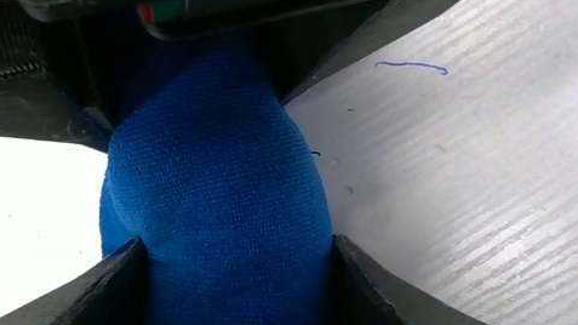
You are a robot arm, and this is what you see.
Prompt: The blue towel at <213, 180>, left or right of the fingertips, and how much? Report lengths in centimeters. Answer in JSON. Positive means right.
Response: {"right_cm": -0.4}

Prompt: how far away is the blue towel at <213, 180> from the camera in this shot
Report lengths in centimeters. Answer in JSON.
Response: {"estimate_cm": 10.9}

